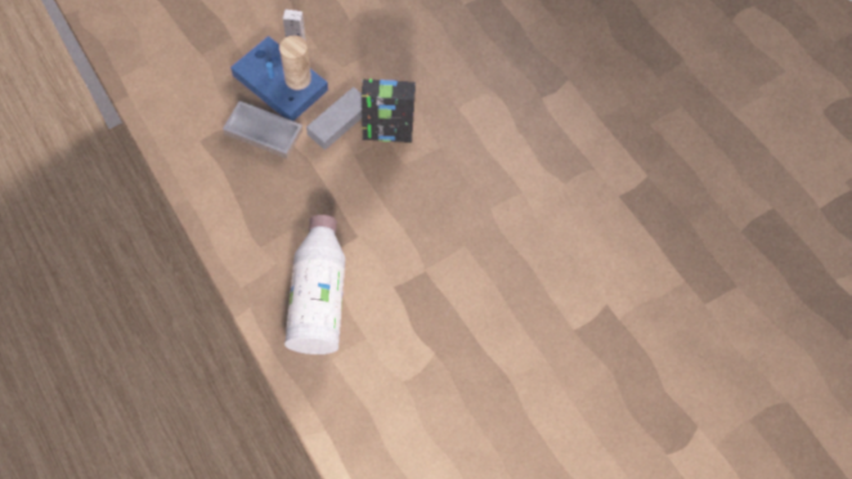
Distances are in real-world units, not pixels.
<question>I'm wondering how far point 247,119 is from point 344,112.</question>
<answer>117 millimetres.</answer>
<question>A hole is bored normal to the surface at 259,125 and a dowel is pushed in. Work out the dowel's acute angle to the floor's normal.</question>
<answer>0 deg.</answer>
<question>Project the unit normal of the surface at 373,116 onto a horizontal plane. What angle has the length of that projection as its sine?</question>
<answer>90 deg.</answer>
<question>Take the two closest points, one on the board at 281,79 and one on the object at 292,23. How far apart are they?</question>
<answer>11 millimetres.</answer>
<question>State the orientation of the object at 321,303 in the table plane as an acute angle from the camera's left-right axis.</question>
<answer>88 deg.</answer>
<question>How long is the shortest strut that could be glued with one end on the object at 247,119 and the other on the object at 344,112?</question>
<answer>7 millimetres.</answer>
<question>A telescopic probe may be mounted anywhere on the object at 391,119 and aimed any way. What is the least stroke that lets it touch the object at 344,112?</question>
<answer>7 millimetres.</answer>
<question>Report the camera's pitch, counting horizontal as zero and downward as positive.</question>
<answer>66 deg.</answer>
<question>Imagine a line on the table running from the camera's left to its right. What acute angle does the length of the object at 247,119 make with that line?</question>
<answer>22 deg.</answer>
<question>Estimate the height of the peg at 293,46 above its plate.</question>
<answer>63 millimetres.</answer>
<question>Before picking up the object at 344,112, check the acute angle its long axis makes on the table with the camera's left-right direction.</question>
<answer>47 deg.</answer>
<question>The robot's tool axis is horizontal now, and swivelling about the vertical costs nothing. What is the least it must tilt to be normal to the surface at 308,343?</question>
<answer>1 deg.</answer>
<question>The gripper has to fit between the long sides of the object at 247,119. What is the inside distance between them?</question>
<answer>36 millimetres.</answer>
